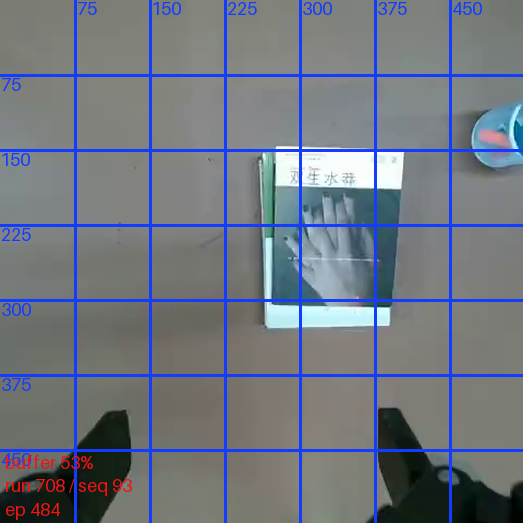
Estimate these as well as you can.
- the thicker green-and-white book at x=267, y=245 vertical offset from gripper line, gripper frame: Up by 3.0 cm
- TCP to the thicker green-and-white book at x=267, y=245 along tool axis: 42.4 cm
